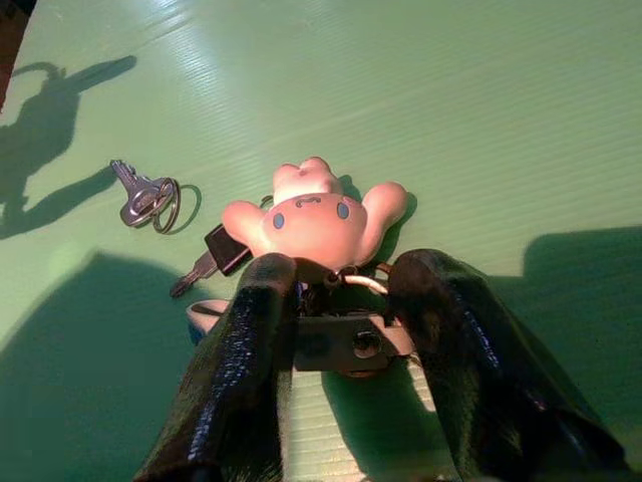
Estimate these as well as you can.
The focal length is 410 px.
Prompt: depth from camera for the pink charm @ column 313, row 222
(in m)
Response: Depth: 0.115 meters.

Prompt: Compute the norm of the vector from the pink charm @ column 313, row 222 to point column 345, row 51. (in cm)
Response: I get 9.3 centimeters.

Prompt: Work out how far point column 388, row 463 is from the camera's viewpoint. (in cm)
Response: Somewhere near 9.7 centimeters.

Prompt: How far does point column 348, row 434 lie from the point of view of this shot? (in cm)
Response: Looks like 10.4 centimeters.

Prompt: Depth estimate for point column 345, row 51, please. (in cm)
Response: It's roughly 17.1 centimeters from the lens.

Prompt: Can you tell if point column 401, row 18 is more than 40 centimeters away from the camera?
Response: No

